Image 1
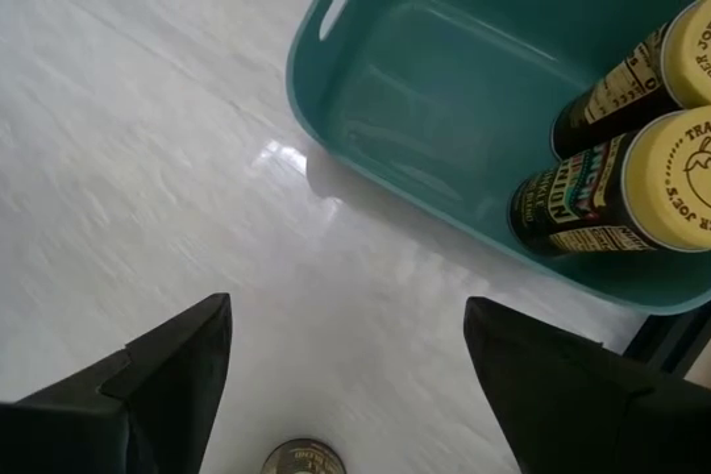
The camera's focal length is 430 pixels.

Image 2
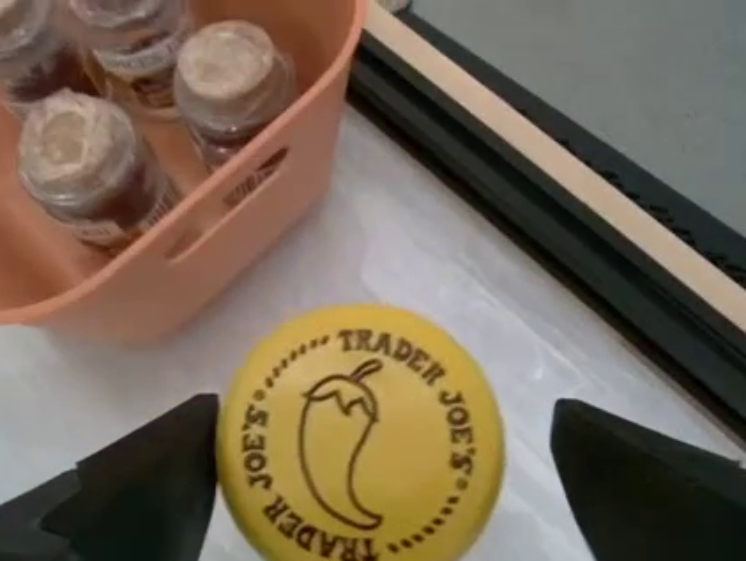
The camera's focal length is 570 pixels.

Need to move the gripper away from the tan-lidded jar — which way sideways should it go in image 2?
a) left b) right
b
